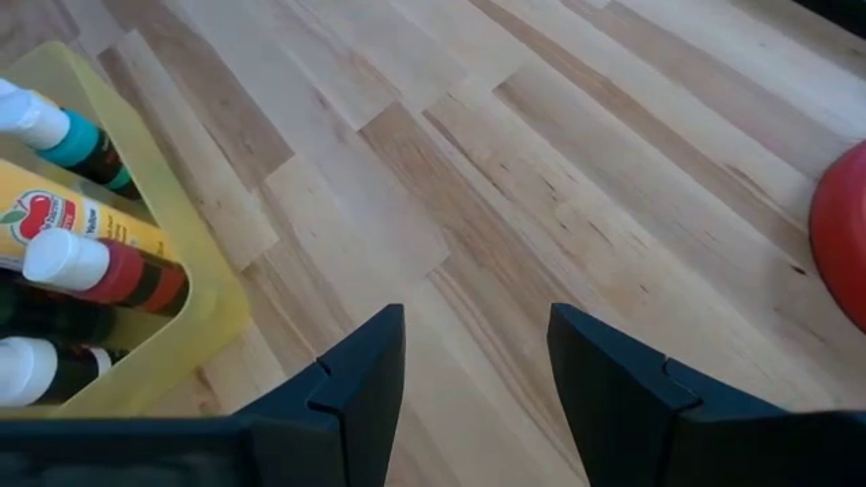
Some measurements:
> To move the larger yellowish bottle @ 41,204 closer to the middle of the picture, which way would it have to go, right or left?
Right.
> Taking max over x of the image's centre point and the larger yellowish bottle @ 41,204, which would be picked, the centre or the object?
The centre.
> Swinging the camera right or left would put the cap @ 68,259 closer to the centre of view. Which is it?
Left.
